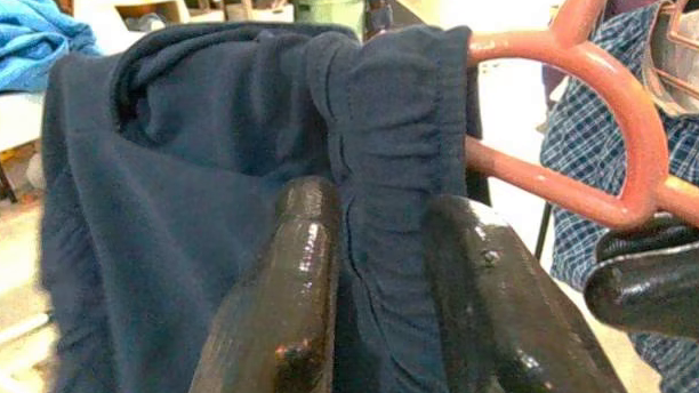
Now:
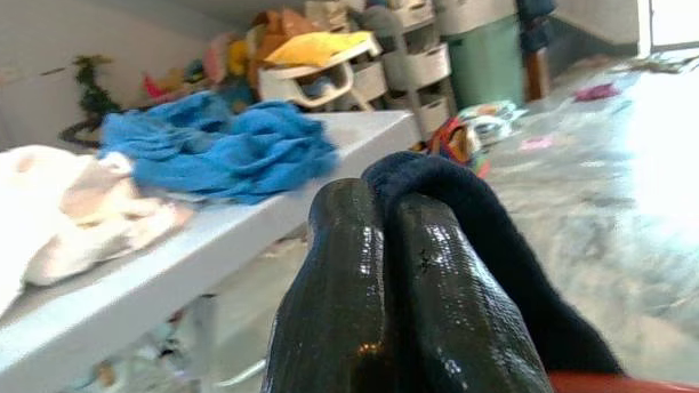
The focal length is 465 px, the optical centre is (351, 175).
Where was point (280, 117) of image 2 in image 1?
[31, 9]
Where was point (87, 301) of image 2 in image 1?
out of view
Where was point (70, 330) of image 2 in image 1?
out of view
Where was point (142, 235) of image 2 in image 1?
out of view
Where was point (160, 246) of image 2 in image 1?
out of view
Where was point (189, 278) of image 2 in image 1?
out of view
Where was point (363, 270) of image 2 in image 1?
on the gripper
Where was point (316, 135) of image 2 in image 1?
[77, 38]
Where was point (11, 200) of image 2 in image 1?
out of view
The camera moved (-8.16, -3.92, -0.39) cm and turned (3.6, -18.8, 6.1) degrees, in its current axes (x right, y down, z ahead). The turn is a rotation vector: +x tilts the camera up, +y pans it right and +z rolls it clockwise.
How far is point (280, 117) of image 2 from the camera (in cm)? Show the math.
In image 1: (31, 9)
Lens distortion: small
With the camera's turn undone = (31, 9) rotated by (-3.6, 18.8, -6.1) degrees = (212, 85)
Shift in x = 212 - 280 = -68 px
Pixels from centre = 212 - 351 = -139 px
Depth = (focal length * move right - pixels from centre * move ahead) / shift = (465 * (-8.16) - (-139) * (-0.39)) / (-68) = (-3794.4 - 54.21) / (-68) = -3848.61 / (-68) = 56.6 cm
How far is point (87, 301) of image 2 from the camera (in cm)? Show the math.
In image 1: out of view, so can't triangulate
Depth by eye ≈ 40.0 cm
